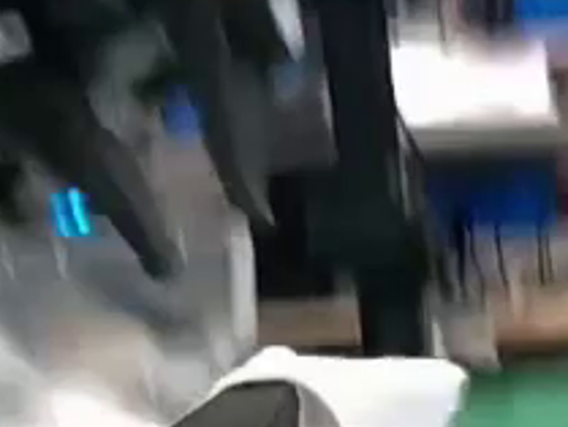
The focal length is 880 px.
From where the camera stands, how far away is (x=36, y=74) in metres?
0.300

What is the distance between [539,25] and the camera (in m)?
2.445

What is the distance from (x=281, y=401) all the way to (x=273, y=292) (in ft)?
2.574

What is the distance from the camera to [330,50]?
636 millimetres

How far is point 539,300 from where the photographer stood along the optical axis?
32.03 inches

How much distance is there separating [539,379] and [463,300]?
108mm

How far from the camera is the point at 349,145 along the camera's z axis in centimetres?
65.8

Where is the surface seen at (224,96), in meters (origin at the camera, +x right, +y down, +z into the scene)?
(-0.018, -0.037, 0.289)

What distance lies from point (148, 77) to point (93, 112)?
0.022 m

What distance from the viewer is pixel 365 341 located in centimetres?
73.4

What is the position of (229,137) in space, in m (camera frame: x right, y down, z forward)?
(-0.016, -0.024, 0.286)

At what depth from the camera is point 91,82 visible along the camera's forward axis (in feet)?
0.994

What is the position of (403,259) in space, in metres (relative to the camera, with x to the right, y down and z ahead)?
(0.095, 0.037, 0.686)

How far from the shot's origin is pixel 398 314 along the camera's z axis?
71.5 centimetres

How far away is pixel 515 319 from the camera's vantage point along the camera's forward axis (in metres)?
0.781
